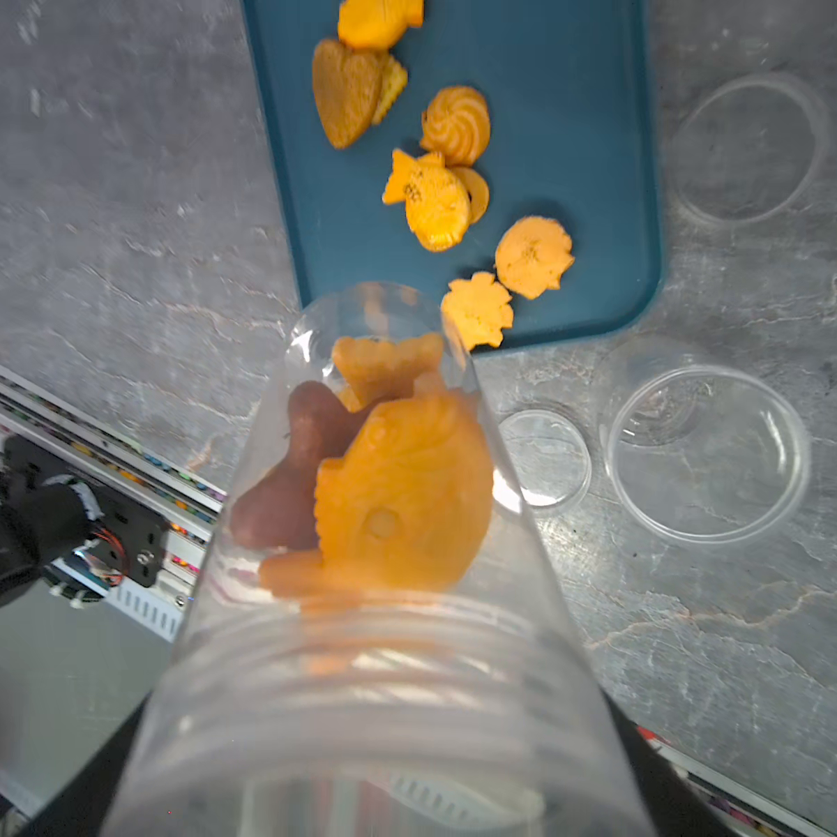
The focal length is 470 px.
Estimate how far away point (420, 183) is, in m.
0.275
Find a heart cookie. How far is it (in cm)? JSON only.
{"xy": [346, 71], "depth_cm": 27.3}
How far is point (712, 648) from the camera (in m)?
0.298
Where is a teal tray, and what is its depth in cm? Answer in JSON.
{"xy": [550, 56], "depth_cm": 26.0}
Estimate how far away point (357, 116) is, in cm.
28.1
